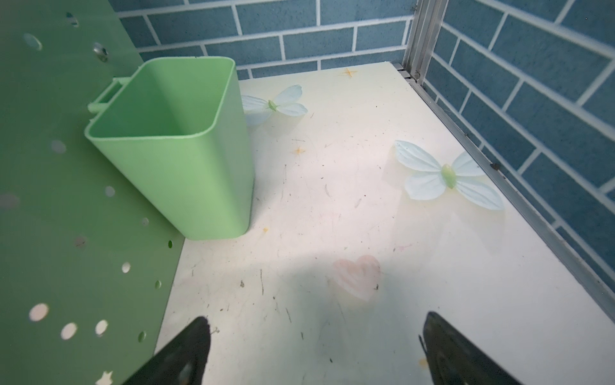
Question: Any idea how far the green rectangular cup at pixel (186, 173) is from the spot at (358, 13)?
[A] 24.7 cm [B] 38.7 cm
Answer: [B]

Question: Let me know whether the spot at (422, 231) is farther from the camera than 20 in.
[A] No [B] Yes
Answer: [A]

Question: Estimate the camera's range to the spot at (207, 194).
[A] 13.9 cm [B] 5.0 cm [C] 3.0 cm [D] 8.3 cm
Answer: [A]

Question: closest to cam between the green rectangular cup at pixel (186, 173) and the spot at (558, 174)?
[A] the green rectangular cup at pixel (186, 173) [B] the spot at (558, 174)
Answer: [A]

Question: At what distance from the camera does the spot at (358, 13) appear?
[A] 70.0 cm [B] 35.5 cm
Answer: [B]

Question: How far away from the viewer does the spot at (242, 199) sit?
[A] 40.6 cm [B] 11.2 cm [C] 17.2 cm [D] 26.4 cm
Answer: [C]

